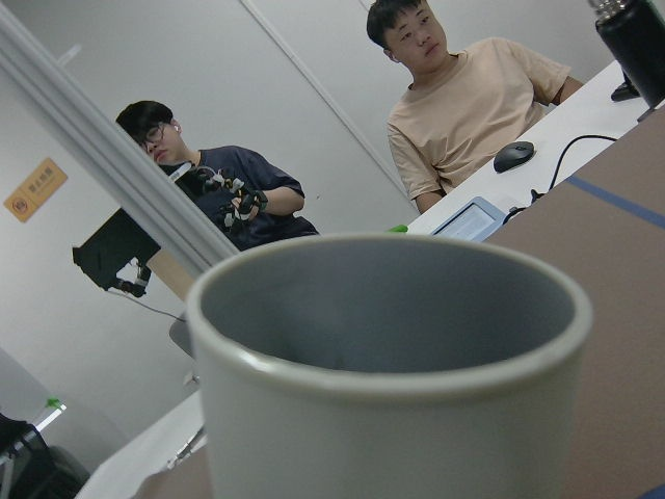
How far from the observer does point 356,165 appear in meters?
2.477

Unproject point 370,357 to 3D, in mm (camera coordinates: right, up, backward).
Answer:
(11, -34, -150)

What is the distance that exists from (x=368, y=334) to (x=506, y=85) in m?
1.456

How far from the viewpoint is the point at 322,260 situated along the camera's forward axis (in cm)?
14.2

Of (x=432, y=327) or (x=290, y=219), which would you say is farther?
(x=290, y=219)

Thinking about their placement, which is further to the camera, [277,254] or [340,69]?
[340,69]

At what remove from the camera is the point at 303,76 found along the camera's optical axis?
2.360 metres

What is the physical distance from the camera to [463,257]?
5.39 inches

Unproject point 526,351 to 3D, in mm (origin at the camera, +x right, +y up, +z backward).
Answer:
(52, -28, -130)

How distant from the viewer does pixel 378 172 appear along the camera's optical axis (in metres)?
2.483

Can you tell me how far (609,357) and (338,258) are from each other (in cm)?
25.5

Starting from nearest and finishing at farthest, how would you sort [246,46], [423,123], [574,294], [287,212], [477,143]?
[574,294] → [477,143] → [423,123] → [287,212] → [246,46]

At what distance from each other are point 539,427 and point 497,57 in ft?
5.163

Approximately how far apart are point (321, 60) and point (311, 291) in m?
2.383

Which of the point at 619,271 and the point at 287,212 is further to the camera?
the point at 287,212

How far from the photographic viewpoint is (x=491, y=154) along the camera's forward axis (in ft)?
4.536

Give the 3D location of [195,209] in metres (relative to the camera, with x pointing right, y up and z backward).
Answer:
(-0.173, 0.048, -0.604)

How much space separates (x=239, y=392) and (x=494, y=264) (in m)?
0.081

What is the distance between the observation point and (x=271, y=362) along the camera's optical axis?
8.2 centimetres

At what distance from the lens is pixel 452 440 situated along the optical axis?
79 mm

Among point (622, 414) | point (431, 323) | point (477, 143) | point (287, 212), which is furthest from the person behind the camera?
point (287, 212)

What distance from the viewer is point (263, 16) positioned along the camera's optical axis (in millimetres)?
2286

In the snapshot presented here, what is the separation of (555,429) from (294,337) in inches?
3.02
